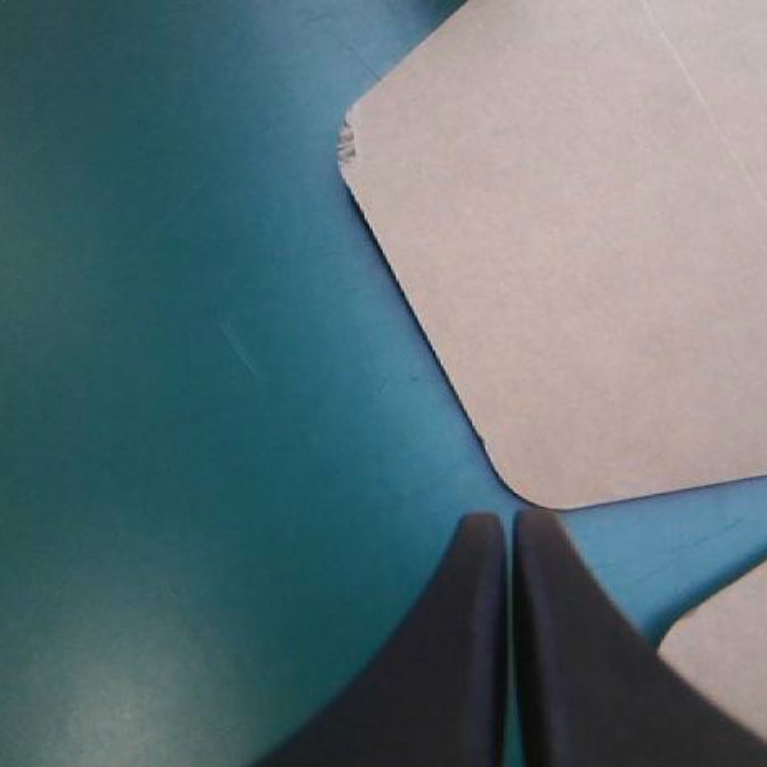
Give me the depth of the teal-green table cover @ x=163, y=416.
about 21 centimetres
How far do the fingertips need to slide left or right to match up with the teal-green table cover @ x=163, y=416?
9 centimetres to the left
